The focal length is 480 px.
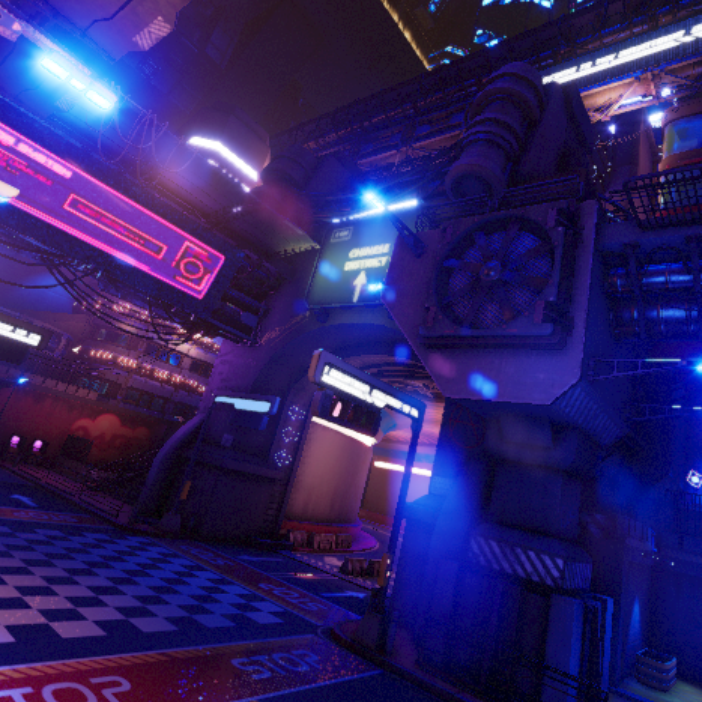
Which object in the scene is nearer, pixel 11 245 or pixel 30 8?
pixel 11 245

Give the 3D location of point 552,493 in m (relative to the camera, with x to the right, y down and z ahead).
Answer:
(6.03, 4.20, 14.09)

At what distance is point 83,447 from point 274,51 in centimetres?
6546

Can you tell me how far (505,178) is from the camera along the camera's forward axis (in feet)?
65.2

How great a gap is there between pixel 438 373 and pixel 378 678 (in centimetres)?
806

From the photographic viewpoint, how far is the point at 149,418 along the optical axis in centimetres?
4854

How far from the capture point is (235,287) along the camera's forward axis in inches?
1183

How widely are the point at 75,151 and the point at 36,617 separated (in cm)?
1790

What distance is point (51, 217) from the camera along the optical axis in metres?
21.6

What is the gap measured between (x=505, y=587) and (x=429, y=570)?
3379 mm

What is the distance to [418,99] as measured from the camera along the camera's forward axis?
49058 mm

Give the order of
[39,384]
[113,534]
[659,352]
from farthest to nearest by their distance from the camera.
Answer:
[39,384], [659,352], [113,534]

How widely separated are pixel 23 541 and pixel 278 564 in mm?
10741

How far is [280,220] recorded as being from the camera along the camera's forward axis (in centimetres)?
2444

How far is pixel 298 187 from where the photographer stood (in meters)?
33.1

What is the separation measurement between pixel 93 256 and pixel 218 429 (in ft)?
38.5

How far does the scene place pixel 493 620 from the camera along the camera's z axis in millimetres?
13047

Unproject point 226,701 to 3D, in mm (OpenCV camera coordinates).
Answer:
(-2321, 6670, 9972)

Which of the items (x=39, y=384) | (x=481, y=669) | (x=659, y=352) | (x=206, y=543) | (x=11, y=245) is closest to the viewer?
(x=481, y=669)

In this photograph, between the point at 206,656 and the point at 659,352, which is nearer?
the point at 206,656

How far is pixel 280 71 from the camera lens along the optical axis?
78025 millimetres

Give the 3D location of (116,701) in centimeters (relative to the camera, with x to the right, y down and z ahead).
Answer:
(-399, 602, 919)

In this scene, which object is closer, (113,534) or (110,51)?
(110,51)
